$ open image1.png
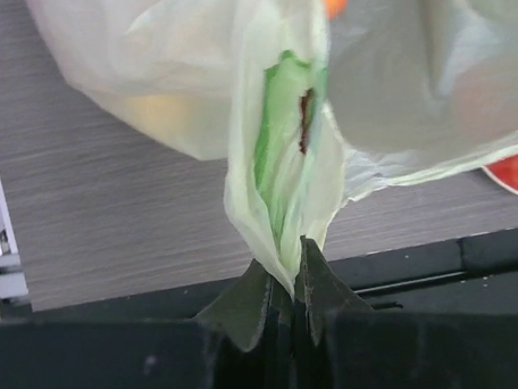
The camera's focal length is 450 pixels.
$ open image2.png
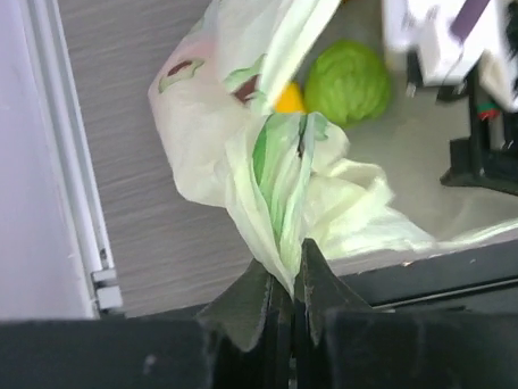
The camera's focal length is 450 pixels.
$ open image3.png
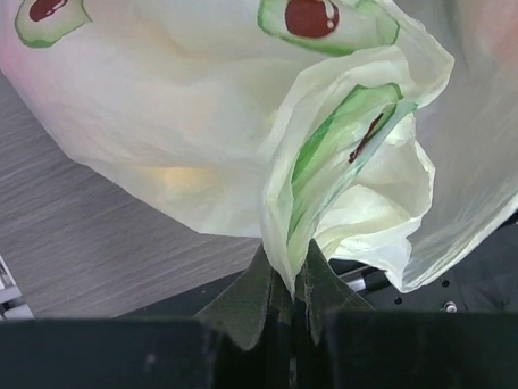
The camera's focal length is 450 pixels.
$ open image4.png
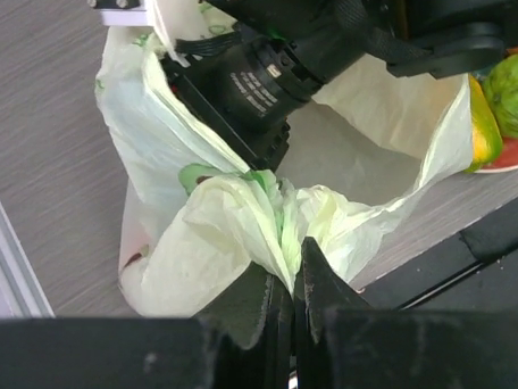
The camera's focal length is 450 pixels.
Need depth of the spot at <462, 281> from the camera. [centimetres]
I'd estimate 41.6 cm.
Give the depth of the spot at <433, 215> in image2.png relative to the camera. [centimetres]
About 38.9 cm from the camera.
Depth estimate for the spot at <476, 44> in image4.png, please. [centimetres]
Roughly 19.2 cm from the viewpoint.
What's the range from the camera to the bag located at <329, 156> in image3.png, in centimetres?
Roughly 12.8 cm from the viewpoint.
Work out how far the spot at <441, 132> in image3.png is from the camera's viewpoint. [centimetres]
29.5 cm, roughly.
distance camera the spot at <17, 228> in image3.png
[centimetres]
About 36.8 cm.
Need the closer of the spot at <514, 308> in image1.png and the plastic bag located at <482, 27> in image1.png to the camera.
the plastic bag located at <482, 27> in image1.png
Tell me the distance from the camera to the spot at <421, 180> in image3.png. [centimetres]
The spot at <421, 180> in image3.png sits about 16.5 cm away.
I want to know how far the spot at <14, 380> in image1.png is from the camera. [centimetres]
It's 3.3 cm away.
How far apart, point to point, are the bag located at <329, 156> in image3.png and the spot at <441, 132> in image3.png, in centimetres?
I'd say 19.9 cm.
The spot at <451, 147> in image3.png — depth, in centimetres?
Estimated at 28.4 cm.
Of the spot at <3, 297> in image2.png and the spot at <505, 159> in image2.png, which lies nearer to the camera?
That would be the spot at <505, 159> in image2.png.
